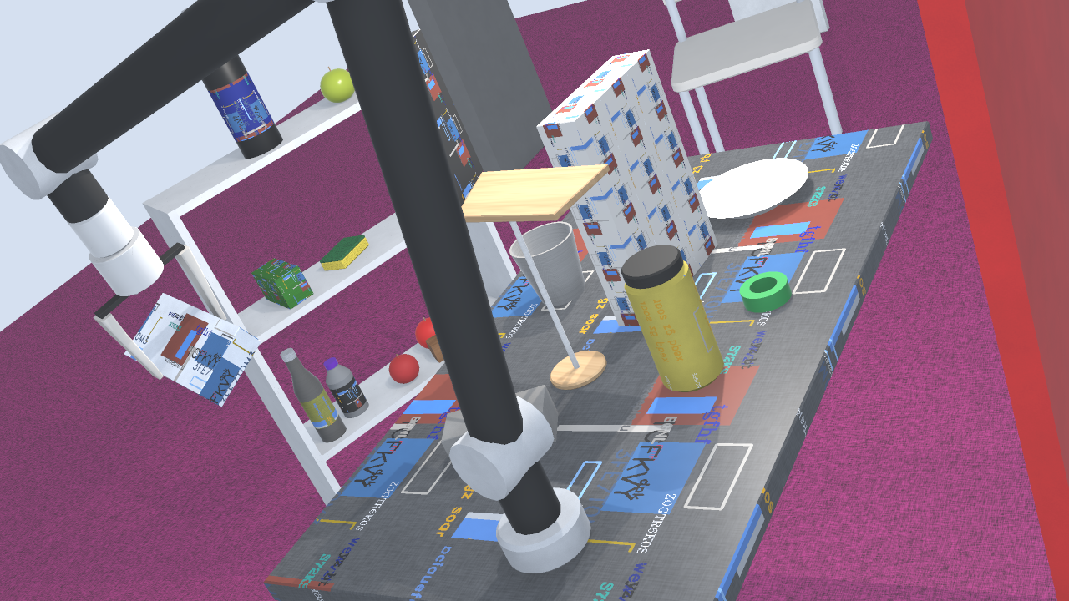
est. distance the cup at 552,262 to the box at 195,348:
0.44 metres
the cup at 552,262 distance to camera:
1.42 metres
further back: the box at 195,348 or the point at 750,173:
the point at 750,173
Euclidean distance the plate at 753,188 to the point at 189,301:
3.59 metres
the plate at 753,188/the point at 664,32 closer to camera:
the plate at 753,188
